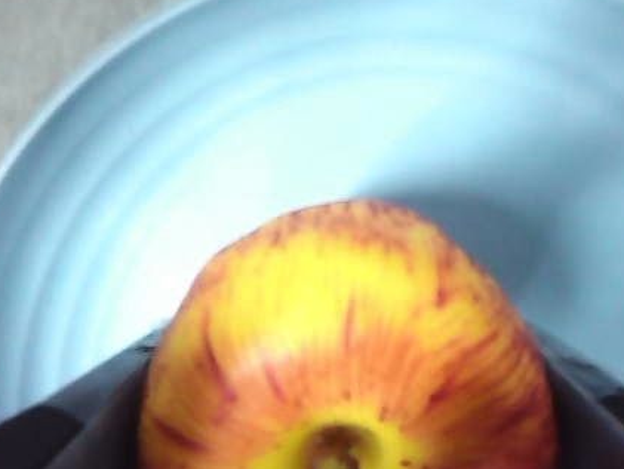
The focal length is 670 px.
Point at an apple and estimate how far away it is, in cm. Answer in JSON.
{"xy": [344, 368], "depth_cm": 8.6}
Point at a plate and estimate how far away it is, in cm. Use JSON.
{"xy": [495, 89], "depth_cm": 15.1}
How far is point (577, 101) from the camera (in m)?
0.147
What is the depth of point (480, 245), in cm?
15.3
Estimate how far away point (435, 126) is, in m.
0.157
